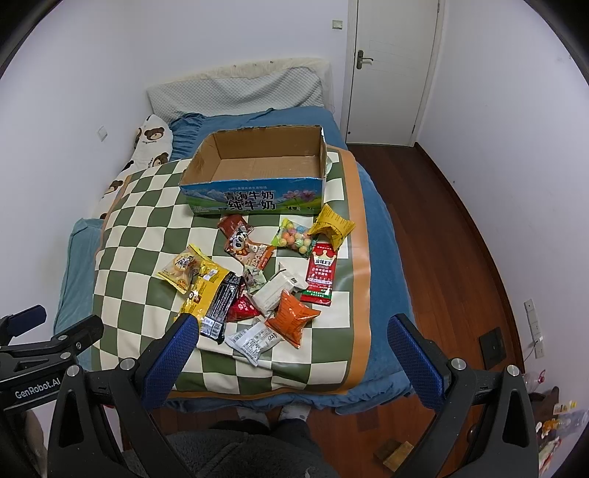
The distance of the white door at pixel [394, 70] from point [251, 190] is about 211 cm.
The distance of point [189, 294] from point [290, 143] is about 58 cm.
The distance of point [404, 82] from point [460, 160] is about 96 cm.
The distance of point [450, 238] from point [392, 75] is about 164 cm.
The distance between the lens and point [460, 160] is 162 cm.
